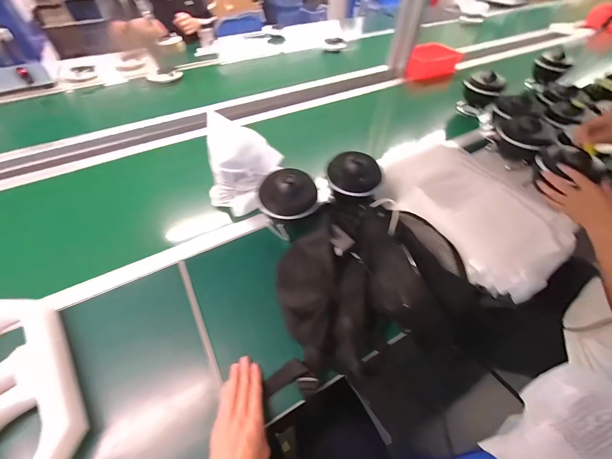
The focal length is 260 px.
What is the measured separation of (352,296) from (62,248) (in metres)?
1.501

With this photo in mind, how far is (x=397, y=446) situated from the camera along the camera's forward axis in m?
0.865

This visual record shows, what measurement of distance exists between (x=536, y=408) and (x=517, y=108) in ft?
2.517

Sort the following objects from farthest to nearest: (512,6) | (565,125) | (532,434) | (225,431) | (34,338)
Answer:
(512,6) → (565,125) → (34,338) → (225,431) → (532,434)

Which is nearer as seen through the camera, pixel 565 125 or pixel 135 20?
pixel 565 125

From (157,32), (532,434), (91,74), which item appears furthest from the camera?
(157,32)

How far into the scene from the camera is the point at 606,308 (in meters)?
0.537

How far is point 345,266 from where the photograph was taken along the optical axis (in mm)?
499

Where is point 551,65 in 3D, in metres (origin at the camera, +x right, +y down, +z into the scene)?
(0.959, -0.642, 1.020)

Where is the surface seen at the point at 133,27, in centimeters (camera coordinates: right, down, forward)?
(-74.7, -87.5, 112.9)

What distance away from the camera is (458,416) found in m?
0.845

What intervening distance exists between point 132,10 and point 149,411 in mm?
1501

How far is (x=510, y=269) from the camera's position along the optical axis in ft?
1.763

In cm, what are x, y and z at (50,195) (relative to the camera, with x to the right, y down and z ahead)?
(-118.2, -15.7, 120.7)

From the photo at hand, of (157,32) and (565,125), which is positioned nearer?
(565,125)

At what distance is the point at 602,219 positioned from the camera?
0.541 meters

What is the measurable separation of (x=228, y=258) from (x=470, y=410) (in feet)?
2.959

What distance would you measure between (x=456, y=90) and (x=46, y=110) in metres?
1.706

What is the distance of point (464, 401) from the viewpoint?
0.845 metres

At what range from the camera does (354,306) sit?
0.443 m

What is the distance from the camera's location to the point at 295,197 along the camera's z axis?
1.785 feet

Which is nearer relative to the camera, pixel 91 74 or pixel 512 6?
pixel 91 74

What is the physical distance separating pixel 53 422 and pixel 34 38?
132.4cm
